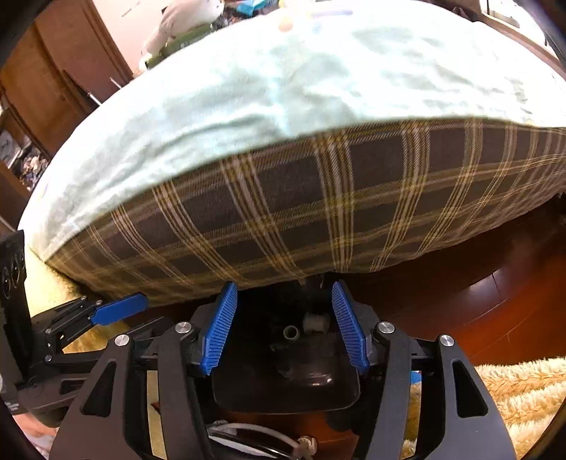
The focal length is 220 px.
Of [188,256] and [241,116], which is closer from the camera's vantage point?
[241,116]

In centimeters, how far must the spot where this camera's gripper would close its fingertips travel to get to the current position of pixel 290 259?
2.1

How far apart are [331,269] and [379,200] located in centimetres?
7.9

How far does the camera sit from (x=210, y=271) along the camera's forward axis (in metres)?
0.140

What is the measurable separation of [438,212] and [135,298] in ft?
0.796

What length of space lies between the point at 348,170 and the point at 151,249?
0.392 ft

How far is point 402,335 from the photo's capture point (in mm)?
65

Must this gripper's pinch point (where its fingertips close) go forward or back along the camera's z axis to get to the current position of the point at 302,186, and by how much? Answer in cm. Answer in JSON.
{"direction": "back", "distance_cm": 3.9}

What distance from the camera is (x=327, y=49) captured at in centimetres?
6.3

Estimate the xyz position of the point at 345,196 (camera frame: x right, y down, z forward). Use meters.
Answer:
(0.029, -0.017, 0.095)

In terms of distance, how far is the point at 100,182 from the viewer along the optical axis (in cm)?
9.1

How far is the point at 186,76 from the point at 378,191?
0.342 feet

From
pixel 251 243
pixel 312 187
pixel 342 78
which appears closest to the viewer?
pixel 342 78

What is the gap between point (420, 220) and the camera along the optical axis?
0.381ft

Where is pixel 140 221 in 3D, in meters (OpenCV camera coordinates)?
(-0.078, -0.006, 0.101)

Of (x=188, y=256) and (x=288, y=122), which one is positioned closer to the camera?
(x=288, y=122)

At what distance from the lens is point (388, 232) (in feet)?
0.406

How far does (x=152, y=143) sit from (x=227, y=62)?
5.0 cm

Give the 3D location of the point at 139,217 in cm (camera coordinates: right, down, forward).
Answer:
(-7.7, -0.9, 9.9)

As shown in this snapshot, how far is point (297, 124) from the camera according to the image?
7.4cm

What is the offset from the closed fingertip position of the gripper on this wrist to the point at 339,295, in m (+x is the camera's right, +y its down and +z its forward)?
(0.028, -0.005, -0.024)

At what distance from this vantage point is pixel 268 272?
15.0 centimetres

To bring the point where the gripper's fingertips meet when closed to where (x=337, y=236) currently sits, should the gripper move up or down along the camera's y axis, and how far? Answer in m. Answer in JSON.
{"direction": "up", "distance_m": 0.034}

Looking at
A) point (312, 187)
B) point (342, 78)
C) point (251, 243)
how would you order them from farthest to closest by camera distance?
1. point (251, 243)
2. point (312, 187)
3. point (342, 78)

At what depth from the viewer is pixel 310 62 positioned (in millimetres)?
66

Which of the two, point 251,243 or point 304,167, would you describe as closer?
point 304,167
